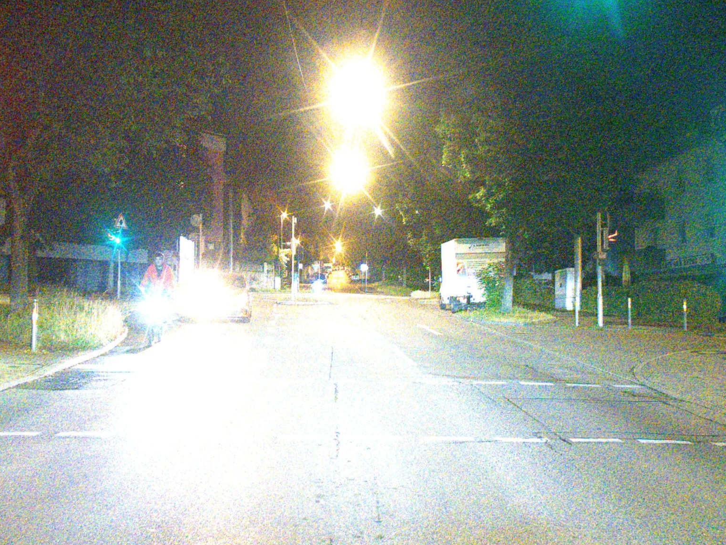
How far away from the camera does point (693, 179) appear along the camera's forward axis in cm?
4068

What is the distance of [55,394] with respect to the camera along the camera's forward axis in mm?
9922

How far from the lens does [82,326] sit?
15.0 metres

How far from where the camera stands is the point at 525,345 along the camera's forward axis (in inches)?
714

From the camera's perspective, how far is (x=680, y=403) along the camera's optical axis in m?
9.73

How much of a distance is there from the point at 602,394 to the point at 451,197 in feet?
108

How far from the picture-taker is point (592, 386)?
11.2 metres

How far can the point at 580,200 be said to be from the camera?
1018 inches

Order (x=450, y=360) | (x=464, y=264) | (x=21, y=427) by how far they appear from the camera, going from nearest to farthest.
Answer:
(x=21, y=427) → (x=450, y=360) → (x=464, y=264)

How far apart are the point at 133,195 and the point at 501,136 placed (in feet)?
102

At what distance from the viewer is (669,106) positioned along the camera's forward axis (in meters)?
26.9

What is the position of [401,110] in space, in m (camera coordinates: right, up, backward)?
(2.18, 8.74, -43.37)

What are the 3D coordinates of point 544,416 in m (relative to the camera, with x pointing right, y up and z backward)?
(2.05, -1.55, -8.68)

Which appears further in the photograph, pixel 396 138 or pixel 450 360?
pixel 396 138

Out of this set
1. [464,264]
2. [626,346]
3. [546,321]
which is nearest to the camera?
[626,346]

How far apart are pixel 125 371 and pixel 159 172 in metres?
39.5

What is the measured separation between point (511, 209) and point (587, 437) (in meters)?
21.0

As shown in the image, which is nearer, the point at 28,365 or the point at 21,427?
the point at 21,427

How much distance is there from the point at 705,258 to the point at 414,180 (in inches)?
683

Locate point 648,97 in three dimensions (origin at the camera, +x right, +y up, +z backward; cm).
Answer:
(989, 578, -2658)

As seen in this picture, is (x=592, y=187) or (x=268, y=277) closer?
(x=592, y=187)

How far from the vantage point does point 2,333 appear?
51.4 ft

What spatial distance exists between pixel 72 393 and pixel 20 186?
10.1 metres
